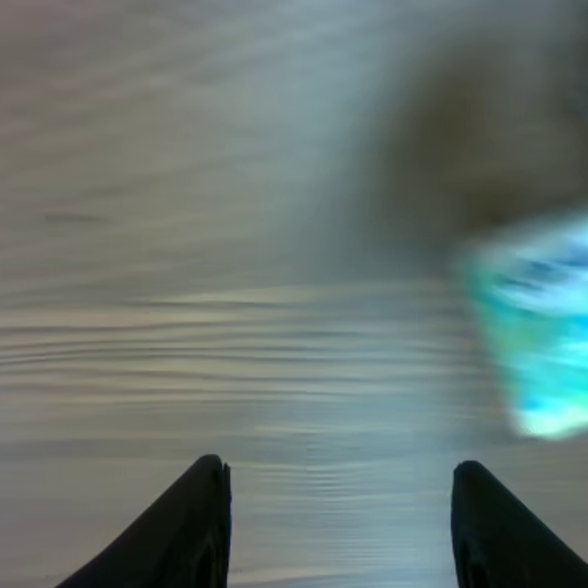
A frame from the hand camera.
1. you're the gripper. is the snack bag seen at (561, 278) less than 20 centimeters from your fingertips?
Yes.
